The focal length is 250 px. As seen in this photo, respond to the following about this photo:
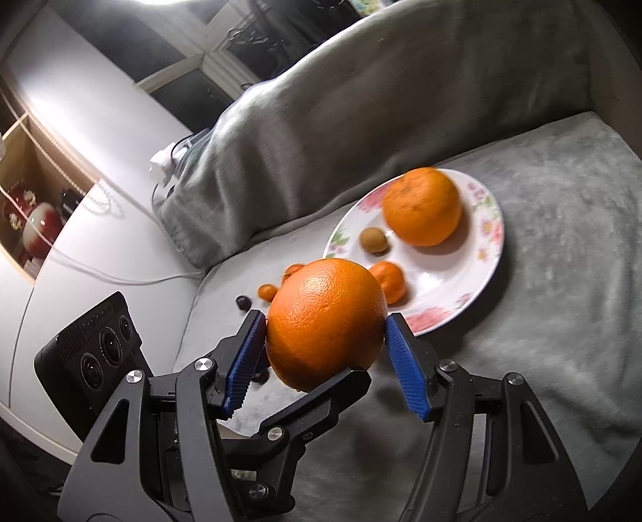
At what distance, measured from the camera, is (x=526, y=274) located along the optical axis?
14.1cm

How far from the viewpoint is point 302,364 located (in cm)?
10.1

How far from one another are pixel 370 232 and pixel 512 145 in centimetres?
20.5

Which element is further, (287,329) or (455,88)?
(455,88)

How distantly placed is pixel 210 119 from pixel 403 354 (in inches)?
42.05

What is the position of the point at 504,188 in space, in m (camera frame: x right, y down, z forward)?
(0.180, -0.064, 0.190)

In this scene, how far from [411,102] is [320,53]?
11.4 centimetres

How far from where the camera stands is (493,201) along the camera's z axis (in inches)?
6.45

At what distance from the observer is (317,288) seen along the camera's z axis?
0.109m

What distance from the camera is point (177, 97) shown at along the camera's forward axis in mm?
686

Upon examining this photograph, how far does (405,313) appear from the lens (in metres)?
0.187

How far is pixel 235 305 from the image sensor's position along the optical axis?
40.7cm

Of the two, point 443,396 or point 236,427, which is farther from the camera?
point 236,427

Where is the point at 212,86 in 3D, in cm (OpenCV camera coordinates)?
(-49.0, -74.3, 83.4)

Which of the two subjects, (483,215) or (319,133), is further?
(319,133)

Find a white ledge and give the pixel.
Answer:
[92, 225]

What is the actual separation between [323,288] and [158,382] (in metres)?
0.080

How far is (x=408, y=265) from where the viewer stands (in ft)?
0.736
